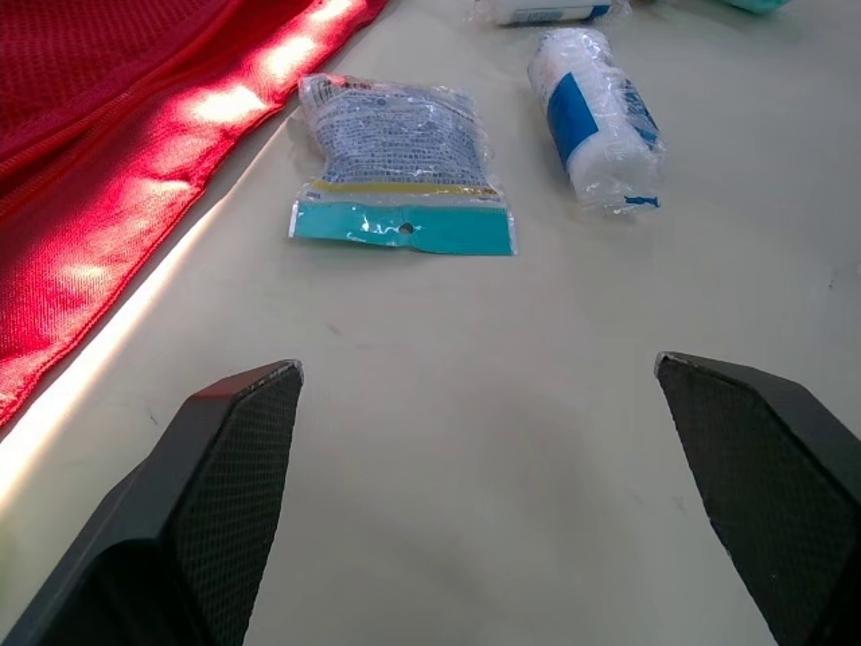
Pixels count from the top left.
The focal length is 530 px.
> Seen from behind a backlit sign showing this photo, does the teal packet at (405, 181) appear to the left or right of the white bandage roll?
right
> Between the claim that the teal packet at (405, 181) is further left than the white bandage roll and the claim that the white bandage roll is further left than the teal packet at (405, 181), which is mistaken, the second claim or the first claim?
the second claim
